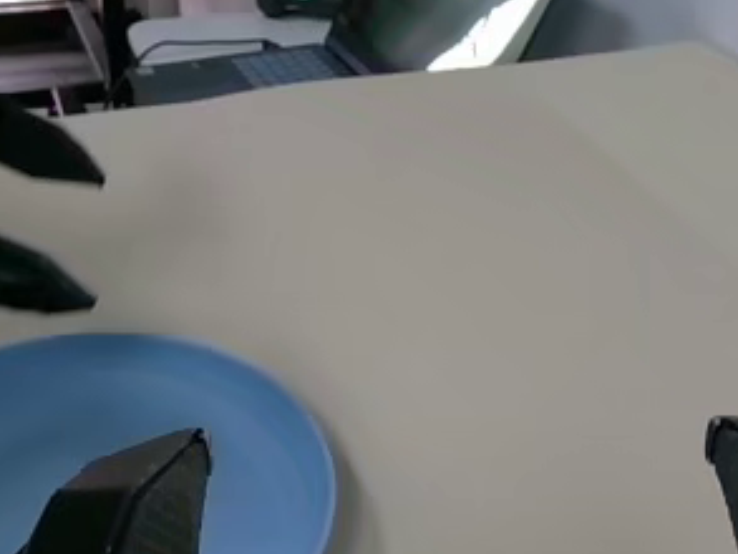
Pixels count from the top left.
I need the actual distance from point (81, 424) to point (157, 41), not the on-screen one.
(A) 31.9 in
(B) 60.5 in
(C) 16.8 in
(A)
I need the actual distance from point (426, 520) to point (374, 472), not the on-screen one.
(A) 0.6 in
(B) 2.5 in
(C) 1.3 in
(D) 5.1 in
(C)
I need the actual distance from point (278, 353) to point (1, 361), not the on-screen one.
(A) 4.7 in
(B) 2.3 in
(A)
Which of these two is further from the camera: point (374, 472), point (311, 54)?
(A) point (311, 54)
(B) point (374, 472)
(A)
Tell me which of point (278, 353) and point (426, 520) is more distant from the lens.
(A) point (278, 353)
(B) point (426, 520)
(A)
